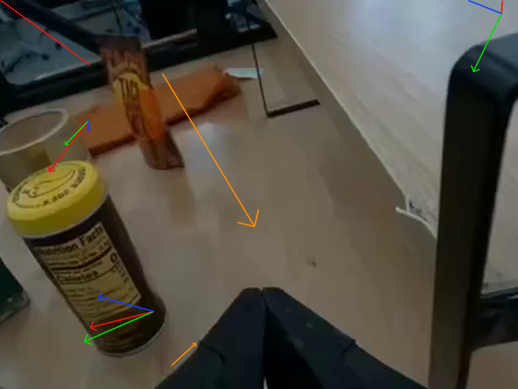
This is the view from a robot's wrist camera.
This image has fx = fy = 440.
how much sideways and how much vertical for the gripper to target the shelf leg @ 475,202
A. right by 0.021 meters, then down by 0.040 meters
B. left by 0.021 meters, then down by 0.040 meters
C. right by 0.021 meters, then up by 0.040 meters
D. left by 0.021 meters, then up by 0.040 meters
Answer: C
